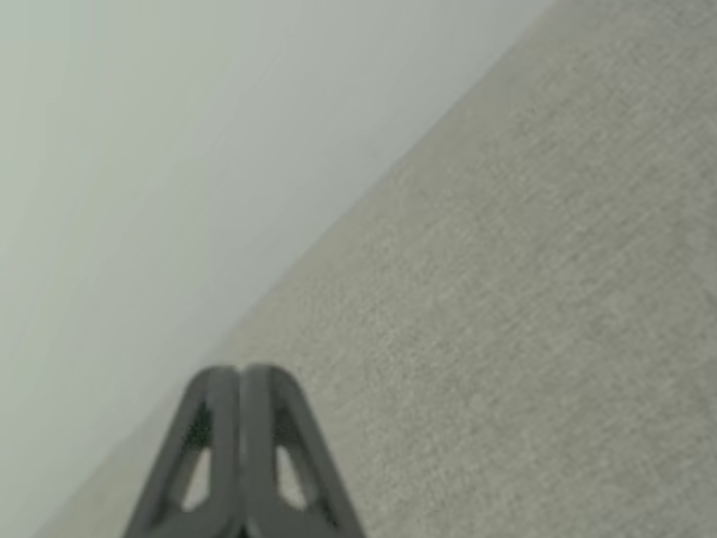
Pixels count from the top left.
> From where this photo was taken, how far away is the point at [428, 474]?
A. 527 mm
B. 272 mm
B. 272 mm
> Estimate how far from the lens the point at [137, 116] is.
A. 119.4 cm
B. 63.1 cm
B. 63.1 cm
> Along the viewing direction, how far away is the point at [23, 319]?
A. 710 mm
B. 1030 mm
A. 710 mm
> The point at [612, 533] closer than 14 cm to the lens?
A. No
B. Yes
A. No
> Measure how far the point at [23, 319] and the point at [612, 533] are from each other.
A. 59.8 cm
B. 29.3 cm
A. 59.8 cm
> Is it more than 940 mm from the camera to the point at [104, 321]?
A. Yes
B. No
B. No
